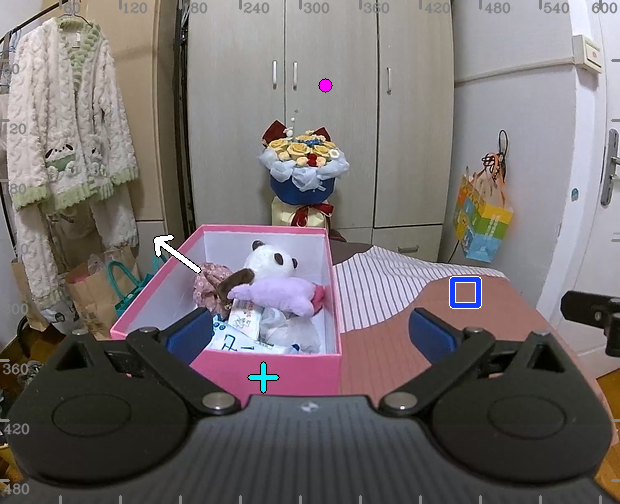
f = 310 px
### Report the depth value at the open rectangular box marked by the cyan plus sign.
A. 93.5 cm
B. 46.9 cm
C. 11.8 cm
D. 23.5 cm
D

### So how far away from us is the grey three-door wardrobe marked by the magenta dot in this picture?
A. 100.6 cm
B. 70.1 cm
A

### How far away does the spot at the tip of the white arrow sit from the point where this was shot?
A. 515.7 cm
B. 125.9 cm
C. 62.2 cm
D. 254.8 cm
B

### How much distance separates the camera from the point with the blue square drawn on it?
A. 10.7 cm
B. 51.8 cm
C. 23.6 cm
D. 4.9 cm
B

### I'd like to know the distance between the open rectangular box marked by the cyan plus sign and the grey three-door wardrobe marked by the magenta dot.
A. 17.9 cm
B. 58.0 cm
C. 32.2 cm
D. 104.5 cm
D

